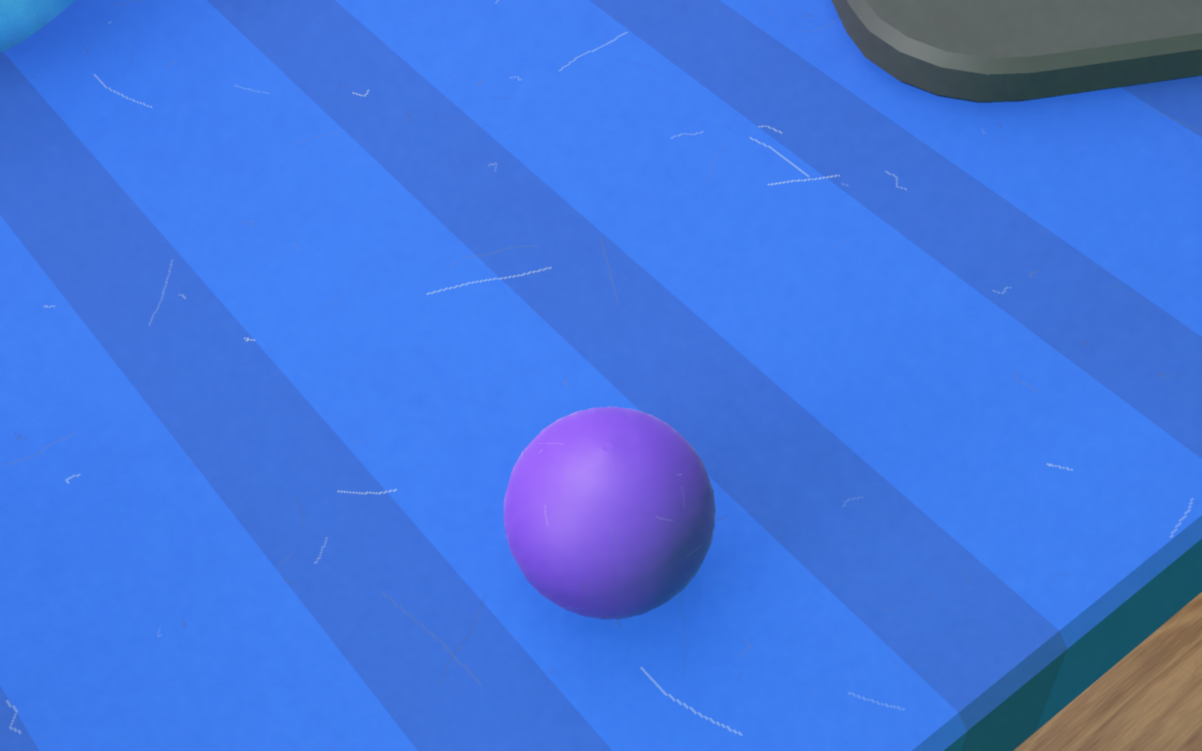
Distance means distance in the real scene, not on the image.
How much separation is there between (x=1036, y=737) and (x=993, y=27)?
83.8 cm

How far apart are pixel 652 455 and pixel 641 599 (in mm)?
18

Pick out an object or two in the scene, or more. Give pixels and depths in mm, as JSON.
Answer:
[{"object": "ball", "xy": [609, 513], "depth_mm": 191}]

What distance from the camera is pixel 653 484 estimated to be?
0.192 meters

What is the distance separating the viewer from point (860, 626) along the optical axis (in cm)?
20.8

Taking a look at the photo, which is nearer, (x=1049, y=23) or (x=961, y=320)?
(x=961, y=320)

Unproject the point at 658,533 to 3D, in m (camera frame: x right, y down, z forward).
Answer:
(0.007, 0.020, 0.192)

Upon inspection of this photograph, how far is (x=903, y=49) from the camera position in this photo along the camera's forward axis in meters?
0.275

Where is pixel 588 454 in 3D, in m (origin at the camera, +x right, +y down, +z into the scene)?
(-0.002, 0.010, 0.193)

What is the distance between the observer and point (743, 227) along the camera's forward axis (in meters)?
0.259

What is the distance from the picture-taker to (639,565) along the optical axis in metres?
0.192

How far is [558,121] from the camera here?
278 mm

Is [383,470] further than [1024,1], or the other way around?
[1024,1]

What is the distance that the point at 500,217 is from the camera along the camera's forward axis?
10.31 inches

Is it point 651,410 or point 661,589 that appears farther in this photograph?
point 651,410

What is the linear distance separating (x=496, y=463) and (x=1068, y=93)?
127mm

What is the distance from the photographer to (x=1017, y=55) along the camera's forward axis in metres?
0.271

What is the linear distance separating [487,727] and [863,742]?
0.158 feet
